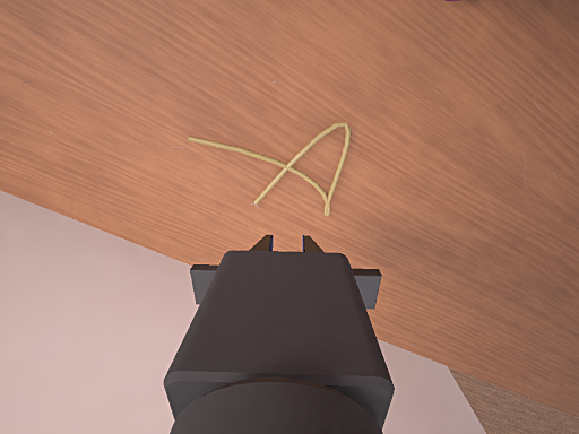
Of the pair the surface at [35, 133] and the surface at [327, 1], the one farther out is the surface at [35, 133].
Relative to the camera, the surface at [104, 59] sits at a depth of 228 mm.
The distance from the camera to the surface at [502, 90] comes out to 241 mm.
The scene depth at the surface at [29, 97] is 243 mm.
In camera coordinates, the surface at [271, 181] has a depth of 280 mm.
From the lens, the surface at [242, 162] is about 273 mm away.
Between the surface at [502, 90] and the surface at [29, 97], the distance is 474 mm.
